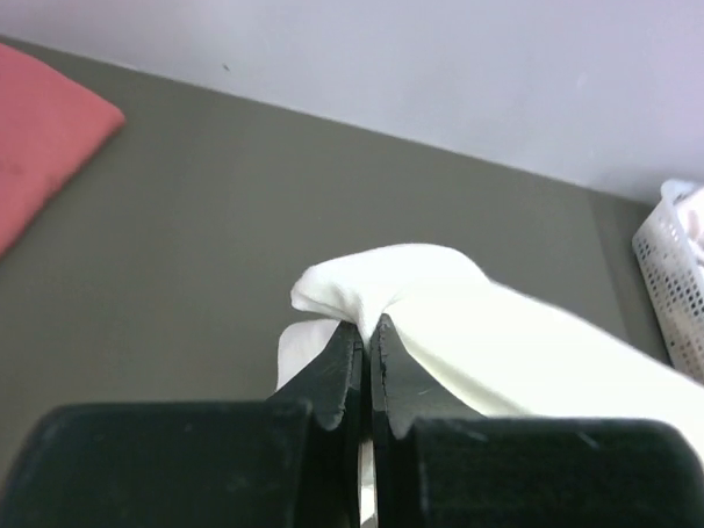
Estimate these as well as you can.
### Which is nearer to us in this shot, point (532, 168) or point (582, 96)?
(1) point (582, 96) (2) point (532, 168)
1

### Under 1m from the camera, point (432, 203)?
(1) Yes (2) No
1

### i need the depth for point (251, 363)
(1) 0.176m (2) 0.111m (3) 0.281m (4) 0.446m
4

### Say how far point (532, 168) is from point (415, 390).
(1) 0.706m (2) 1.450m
1

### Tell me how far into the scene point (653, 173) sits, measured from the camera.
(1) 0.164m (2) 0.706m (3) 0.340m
2

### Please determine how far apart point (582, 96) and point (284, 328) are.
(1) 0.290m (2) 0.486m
2

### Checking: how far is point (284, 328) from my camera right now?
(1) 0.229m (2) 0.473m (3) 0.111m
2

